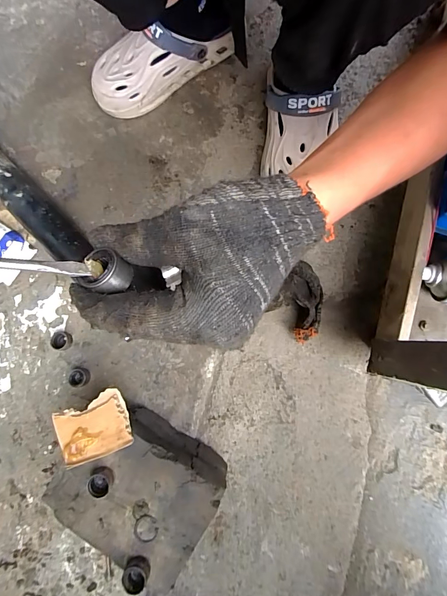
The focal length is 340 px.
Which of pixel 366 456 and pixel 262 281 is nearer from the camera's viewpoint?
pixel 262 281

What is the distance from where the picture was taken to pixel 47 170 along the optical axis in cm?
50.9

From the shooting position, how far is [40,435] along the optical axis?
0.460 meters

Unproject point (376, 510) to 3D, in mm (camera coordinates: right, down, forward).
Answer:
(202, 278, 473)

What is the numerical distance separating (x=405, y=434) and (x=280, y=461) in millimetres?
183

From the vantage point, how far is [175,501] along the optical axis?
364 mm

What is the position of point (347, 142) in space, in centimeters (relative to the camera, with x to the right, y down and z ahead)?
(7.7, -9.7, 20.3)

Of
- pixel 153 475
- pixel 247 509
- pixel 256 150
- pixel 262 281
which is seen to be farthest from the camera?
pixel 256 150

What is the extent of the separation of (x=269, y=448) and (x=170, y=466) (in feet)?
0.492

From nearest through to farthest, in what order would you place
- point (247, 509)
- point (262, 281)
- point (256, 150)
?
point (262, 281) < point (247, 509) < point (256, 150)

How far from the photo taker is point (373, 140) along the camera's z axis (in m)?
0.196

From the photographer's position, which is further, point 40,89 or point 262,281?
point 40,89

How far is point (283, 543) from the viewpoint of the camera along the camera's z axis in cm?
43.9

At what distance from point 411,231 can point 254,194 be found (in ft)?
1.054

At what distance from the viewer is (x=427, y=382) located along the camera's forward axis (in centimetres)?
29.4

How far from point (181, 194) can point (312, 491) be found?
17.35 inches

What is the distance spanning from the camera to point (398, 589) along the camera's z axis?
17.86 inches

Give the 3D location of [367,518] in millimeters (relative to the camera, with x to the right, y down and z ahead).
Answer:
(190, 288, 472)

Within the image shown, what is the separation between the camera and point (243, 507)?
449 mm

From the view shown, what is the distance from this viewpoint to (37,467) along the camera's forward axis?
1.488 ft

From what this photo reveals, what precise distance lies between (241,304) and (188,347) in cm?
32.4

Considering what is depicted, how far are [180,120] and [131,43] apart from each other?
12.0cm
